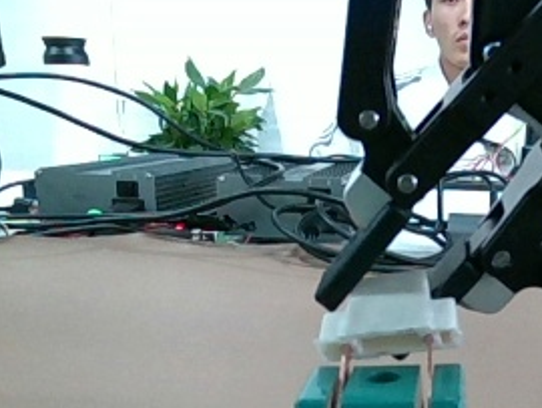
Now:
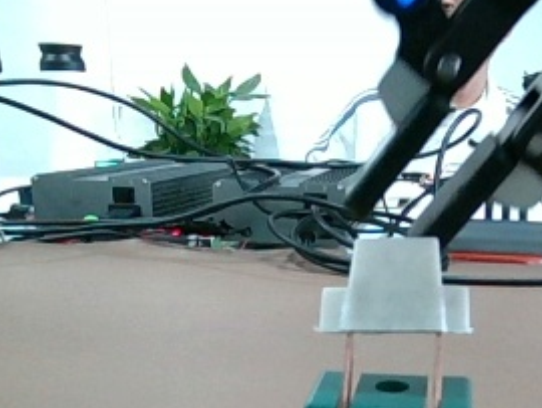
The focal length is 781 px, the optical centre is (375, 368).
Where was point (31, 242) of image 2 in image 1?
[34, 236]
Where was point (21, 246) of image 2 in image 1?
[24, 239]
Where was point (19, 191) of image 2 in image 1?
[22, 185]
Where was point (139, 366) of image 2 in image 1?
[141, 360]
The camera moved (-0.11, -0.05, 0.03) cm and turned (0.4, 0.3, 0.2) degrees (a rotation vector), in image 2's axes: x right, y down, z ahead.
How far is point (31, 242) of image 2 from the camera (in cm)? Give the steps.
In image 1: (34, 236)
Lens distortion: small
Corrected for the turn = (34, 236) rotated by (-0.4, -0.3, -0.2) degrees = (29, 243)
Shift in x = 29 − 31 = -2 px, too small to triangulate
Estimated depth ≈ 68.5 cm
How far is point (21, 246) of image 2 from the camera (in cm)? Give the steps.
In image 1: (24, 239)
Lens distortion: small
Corrected for the turn = (24, 239) rotated by (-0.4, -0.3, -0.2) degrees = (19, 246)
Shift in x = 19 − 21 = -2 px, too small to triangulate
Estimated depth ≈ 66.5 cm
